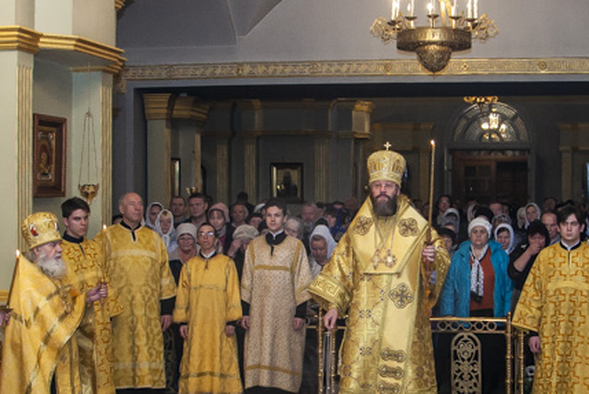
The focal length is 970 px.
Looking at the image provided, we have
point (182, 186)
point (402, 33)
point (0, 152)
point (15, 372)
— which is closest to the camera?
point (15, 372)

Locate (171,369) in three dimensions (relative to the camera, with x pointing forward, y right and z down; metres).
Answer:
(8.12, -1.00, 1.42)

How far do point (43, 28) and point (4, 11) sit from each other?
43cm

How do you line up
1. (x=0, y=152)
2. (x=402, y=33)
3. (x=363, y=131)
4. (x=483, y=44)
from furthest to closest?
1. (x=363, y=131)
2. (x=483, y=44)
3. (x=402, y=33)
4. (x=0, y=152)

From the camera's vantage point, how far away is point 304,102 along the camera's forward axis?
1805 cm

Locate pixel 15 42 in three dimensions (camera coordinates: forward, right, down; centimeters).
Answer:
(693, -192, -107)

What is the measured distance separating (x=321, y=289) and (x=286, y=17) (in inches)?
295

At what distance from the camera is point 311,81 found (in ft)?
42.2

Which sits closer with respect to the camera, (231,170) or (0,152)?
(0,152)

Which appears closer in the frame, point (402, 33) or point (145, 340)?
point (145, 340)

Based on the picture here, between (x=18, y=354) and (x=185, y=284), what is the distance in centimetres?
215

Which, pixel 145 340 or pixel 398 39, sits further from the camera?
pixel 398 39

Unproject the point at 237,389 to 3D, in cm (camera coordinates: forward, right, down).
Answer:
(759, -43, 149)

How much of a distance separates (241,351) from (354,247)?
2.24 metres

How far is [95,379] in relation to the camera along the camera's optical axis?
6.47 m

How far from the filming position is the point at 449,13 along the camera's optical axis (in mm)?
9648

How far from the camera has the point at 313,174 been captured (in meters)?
18.2

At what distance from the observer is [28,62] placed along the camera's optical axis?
716cm

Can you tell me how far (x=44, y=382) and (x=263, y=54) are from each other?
793 cm

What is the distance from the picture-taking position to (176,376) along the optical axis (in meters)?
8.15

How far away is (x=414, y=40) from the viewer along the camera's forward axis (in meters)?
9.65

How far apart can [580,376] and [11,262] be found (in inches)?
159

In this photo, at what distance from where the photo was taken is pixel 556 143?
20.9 meters
